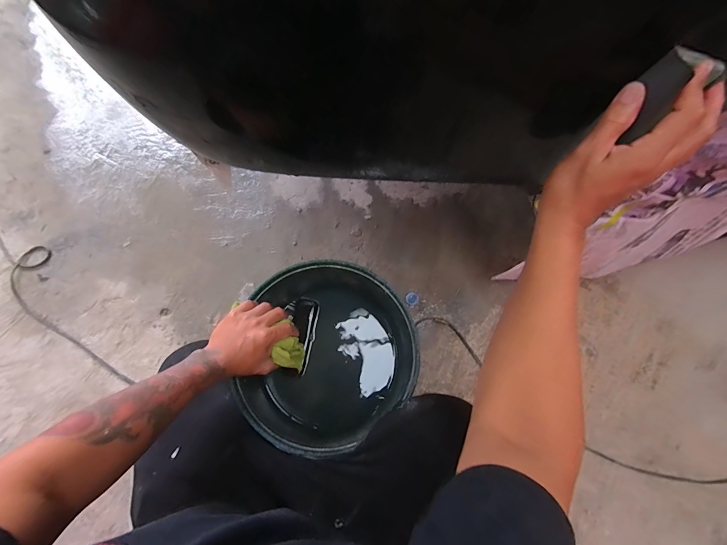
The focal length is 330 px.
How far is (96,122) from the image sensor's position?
998 mm

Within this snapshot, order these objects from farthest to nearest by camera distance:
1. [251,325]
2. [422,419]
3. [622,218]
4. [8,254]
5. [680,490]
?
[8,254] → [680,490] → [622,218] → [251,325] → [422,419]

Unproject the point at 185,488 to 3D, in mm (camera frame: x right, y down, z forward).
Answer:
(-238, 290, 437)

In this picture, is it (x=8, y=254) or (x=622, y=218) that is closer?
(x=622, y=218)

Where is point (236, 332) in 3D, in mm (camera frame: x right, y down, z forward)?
(-188, 89, 481)

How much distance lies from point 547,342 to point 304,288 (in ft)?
1.583

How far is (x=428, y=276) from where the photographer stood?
2.984 feet

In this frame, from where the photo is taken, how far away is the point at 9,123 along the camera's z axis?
97.0cm

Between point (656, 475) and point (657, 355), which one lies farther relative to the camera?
point (657, 355)

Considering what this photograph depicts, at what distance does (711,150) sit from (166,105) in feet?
2.217

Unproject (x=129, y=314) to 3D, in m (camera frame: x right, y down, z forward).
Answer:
(-0.590, 0.105, 0.820)

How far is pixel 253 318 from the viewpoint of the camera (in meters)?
0.495

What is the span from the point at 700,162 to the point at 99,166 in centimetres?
134.3

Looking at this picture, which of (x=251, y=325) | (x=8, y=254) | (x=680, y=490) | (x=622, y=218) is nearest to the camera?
(x=251, y=325)

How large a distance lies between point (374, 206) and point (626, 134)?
717 mm

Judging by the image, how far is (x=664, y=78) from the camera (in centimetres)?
25.3

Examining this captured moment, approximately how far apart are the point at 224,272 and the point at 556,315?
2.656ft

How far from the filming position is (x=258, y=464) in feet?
1.457

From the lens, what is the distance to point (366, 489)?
40.0 cm

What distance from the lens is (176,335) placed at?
82.4cm

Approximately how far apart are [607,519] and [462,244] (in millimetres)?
723

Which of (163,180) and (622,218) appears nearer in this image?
(622,218)

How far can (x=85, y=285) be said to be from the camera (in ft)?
2.753
